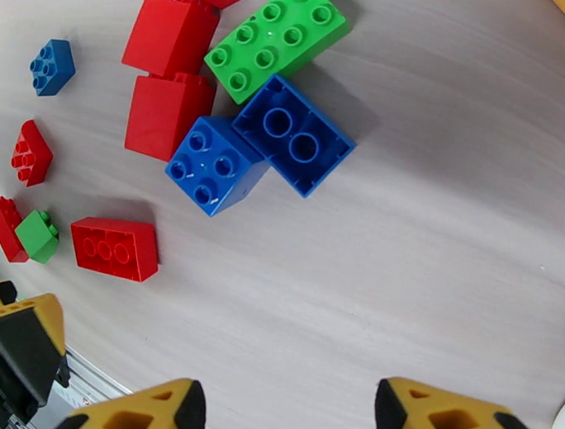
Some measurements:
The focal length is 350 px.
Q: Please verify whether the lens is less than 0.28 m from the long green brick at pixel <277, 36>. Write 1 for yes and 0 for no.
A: 1
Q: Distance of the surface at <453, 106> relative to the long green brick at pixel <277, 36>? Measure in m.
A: Close to 0.087 m.
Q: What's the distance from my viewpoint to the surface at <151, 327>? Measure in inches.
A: 9.1 in or so.
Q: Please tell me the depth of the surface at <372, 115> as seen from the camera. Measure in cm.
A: Roughly 15.5 cm.
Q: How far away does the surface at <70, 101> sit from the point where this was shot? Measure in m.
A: 0.207 m or so.
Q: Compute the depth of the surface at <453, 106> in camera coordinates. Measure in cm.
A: It's about 14.2 cm away.
